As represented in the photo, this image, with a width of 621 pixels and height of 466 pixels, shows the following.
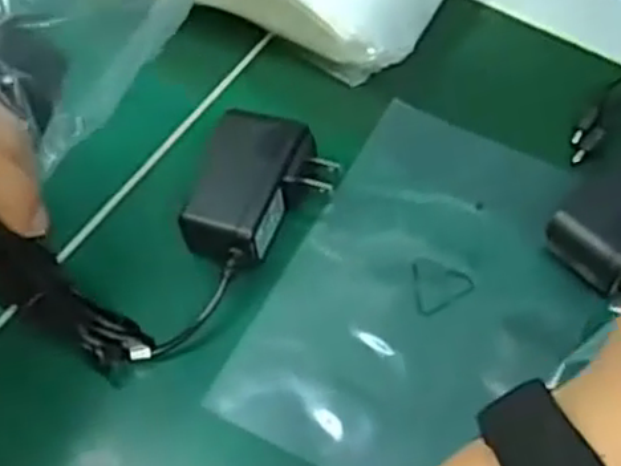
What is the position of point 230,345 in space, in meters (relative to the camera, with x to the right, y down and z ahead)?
(-0.034, 0.049, 0.395)

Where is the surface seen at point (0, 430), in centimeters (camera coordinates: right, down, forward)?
(-12.6, 8.1, 38.4)

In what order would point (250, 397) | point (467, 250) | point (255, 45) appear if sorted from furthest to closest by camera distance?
point (255, 45), point (467, 250), point (250, 397)

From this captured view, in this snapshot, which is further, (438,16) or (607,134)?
(438,16)

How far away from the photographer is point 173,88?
19.26 inches

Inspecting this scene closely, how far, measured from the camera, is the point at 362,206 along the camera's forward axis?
43.4 centimetres

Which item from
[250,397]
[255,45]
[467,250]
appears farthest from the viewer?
[255,45]

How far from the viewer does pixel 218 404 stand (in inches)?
15.02

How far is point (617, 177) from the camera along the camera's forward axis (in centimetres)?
42.3

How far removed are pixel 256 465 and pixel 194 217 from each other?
0.11 meters

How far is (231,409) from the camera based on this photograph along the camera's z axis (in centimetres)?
38.0

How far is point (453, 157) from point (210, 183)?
12.4cm

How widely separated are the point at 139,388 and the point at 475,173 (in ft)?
0.62

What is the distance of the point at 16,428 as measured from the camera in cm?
38.4

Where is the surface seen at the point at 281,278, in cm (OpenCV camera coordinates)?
(-1.3, 2.0, 41.2)

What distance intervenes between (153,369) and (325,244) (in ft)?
0.31

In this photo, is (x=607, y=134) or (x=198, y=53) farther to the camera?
(x=198, y=53)

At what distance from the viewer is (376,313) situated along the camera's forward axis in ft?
1.33

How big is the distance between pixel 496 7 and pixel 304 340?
0.24 meters

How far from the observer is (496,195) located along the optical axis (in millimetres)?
435

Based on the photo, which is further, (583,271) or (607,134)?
(607,134)

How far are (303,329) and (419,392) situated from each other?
0.06m

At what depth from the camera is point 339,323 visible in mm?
402
